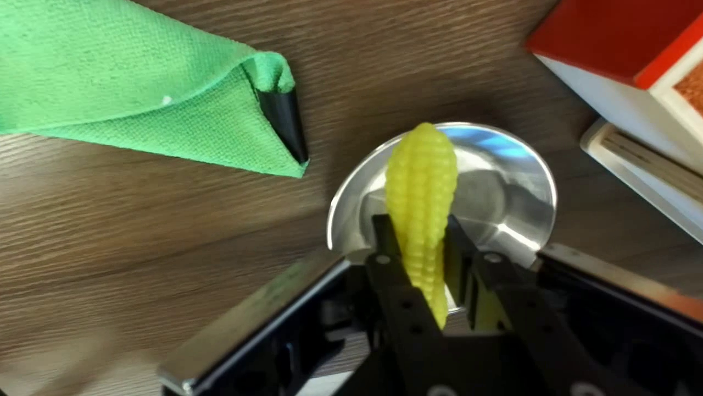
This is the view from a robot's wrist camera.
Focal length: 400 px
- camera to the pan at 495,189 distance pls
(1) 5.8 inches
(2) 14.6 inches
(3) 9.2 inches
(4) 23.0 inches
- 3
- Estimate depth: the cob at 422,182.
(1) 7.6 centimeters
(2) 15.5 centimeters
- 2
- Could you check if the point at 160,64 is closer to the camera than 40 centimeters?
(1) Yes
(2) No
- 1
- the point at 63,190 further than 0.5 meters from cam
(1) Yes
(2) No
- 2
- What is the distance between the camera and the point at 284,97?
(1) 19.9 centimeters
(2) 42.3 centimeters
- 1
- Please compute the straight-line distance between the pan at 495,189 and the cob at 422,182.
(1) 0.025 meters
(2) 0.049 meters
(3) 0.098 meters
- 3
